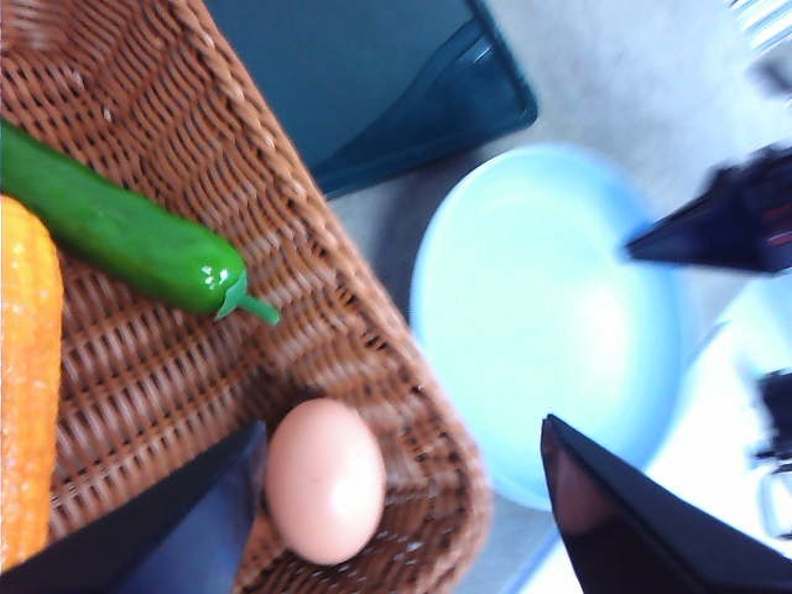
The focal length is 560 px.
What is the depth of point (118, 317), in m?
0.217
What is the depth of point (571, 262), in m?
0.394
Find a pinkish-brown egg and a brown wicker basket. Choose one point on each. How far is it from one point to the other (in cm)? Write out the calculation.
Pinkish-brown egg: at (324, 482), depth ~ 20.3 cm
Brown wicker basket: at (162, 370), depth ~ 22.3 cm
Difference across the image ~ 7.7 cm
Depth difference = 22.3 - 20.3 = 2.0 cm
Straight-line distance = sqrt(difference across the image**2 + depth difference**2) = sqrt(7.7**2 + 2.0**2) = 8.0 cm
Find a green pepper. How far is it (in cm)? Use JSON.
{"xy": [124, 235], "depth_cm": 19.9}
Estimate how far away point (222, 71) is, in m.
0.214
